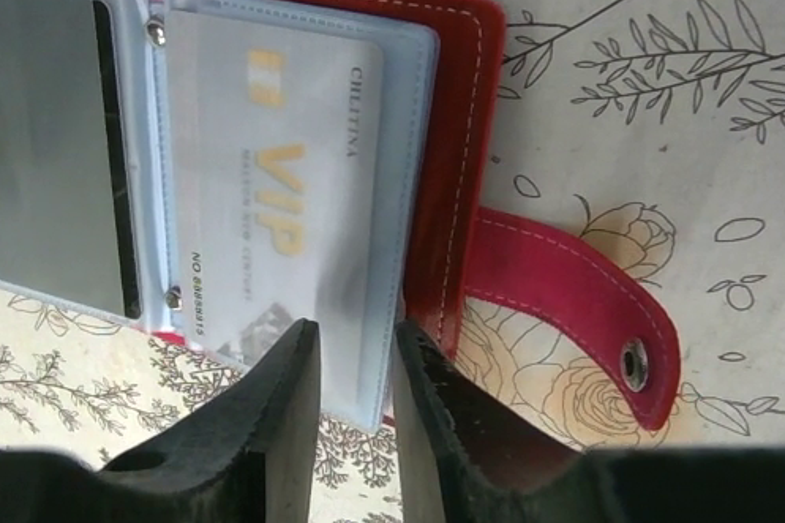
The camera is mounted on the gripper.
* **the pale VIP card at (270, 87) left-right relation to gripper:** left
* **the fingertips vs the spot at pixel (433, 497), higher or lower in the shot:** higher
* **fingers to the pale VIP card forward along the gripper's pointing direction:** 1.4 in
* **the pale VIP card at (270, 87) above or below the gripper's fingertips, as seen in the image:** above
